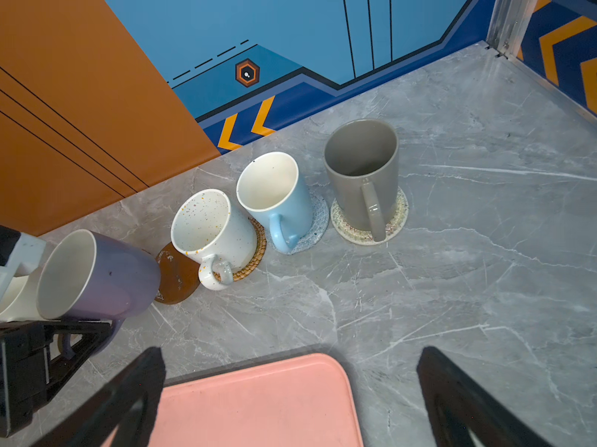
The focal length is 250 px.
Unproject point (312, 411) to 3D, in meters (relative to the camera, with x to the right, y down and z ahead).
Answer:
(0.014, 0.189, 0.275)

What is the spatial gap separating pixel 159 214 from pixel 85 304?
0.28 m

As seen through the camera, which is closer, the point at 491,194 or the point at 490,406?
the point at 490,406

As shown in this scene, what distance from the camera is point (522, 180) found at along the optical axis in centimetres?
31.8

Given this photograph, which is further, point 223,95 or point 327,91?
point 327,91

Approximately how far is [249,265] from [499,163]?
37.1 cm

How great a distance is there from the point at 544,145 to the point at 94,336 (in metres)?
0.58

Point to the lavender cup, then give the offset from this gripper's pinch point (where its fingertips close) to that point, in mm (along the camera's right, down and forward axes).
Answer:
(100, 275), offset (-207, 3, 167)

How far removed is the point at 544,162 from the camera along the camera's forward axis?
0.32 m

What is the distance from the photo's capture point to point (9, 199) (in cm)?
55.9

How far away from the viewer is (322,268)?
0.35 meters

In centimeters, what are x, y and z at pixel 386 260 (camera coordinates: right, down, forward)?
(11.2, 4.4, 32.6)

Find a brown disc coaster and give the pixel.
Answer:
[177,275]

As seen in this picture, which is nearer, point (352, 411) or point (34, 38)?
point (352, 411)

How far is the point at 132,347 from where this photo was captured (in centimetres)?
38.9

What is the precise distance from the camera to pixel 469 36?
47.0 centimetres

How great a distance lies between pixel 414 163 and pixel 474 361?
24.6cm

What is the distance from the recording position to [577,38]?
362mm

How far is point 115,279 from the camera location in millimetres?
278
